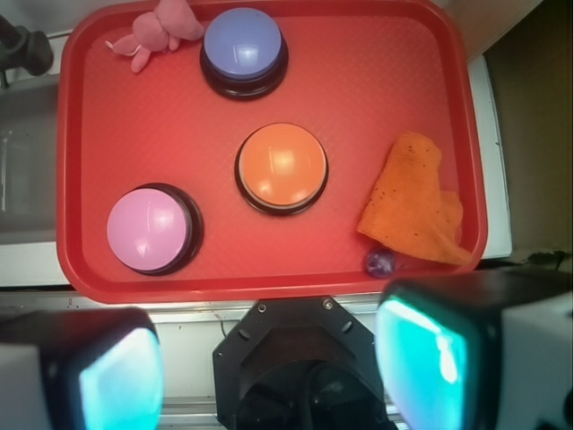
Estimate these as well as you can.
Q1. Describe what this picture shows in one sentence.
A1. A robot gripper's camera looks down at a red tray holding three round push buttons in blue, orange and pink, along with a pink soft toy, a crumpled orange cloth and a small purple ball-like object.

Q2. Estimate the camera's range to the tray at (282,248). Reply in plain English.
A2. 0.281 metres from the camera.

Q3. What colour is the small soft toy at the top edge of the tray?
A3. The small soft toy is pink.

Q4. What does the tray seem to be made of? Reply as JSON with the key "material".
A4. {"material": "plastic"}

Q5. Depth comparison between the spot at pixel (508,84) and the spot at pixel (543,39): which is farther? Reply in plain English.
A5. The spot at pixel (508,84) sits farther back.

